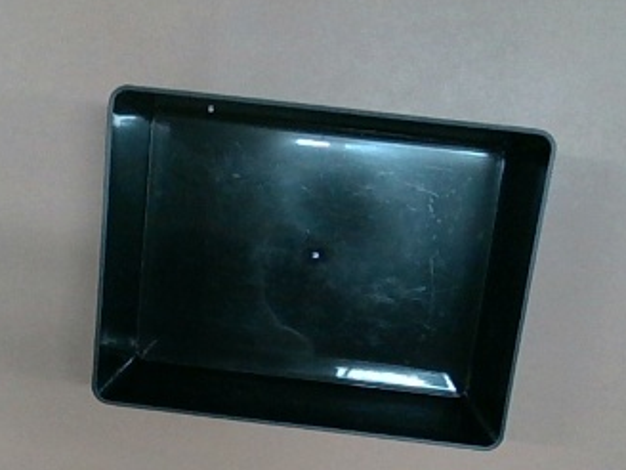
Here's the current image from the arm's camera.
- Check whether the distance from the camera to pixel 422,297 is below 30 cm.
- Nope
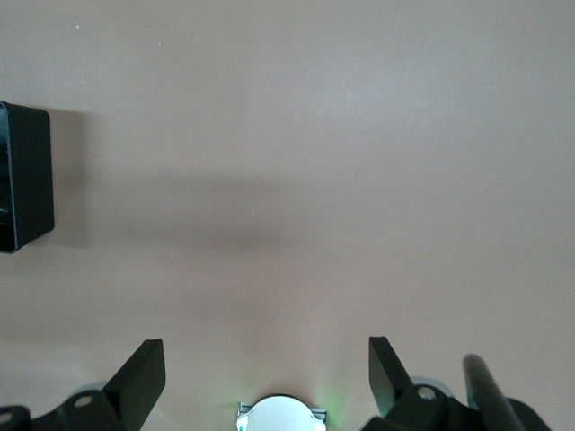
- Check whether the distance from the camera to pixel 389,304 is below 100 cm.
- Yep
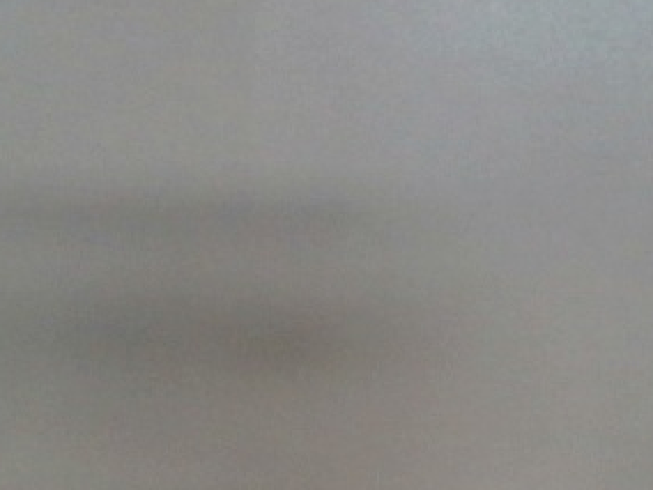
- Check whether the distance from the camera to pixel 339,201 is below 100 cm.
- Yep
